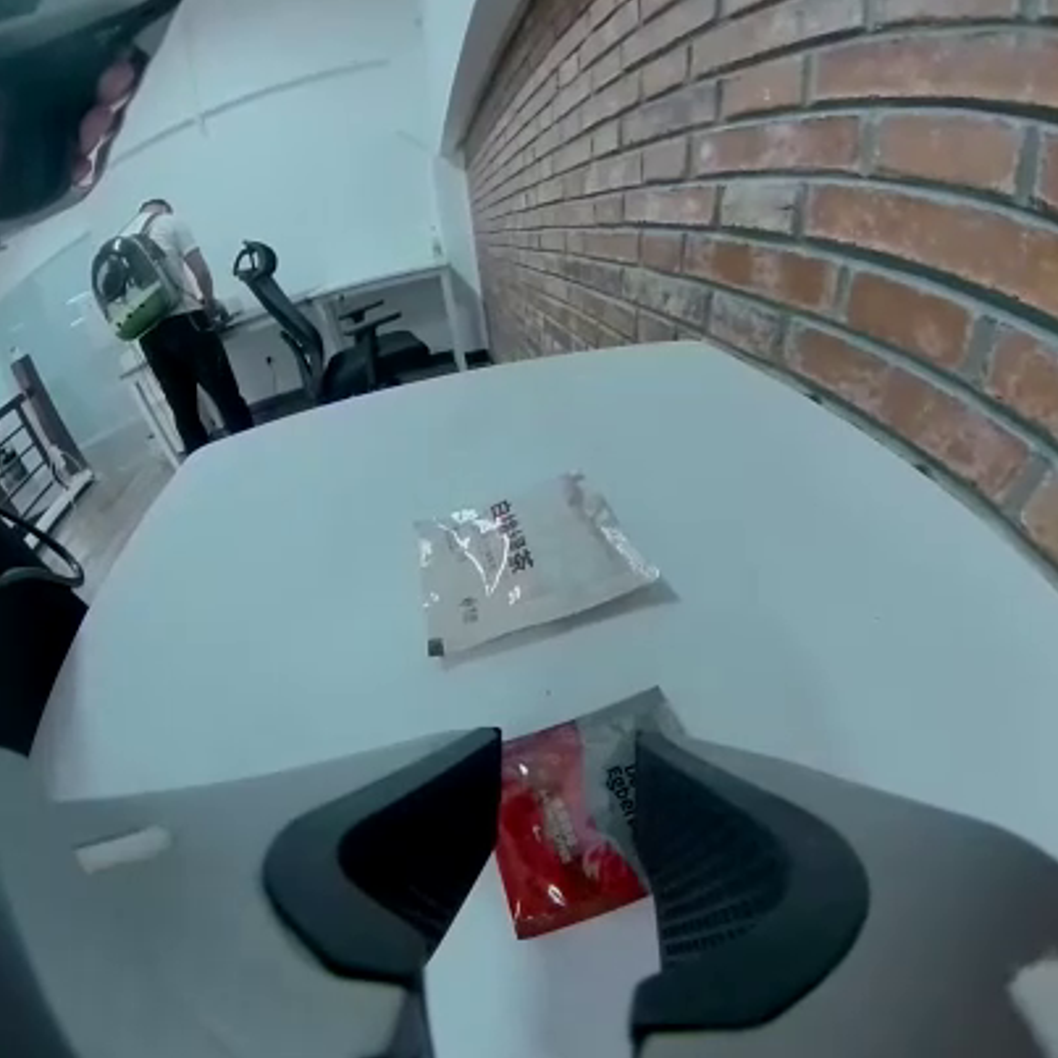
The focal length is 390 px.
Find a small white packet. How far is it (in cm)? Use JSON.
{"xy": [542, 555], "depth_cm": 17.4}
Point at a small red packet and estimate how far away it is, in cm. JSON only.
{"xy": [565, 794], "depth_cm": 11.1}
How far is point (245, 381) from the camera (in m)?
2.116
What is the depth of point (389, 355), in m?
1.487
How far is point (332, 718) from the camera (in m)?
0.130
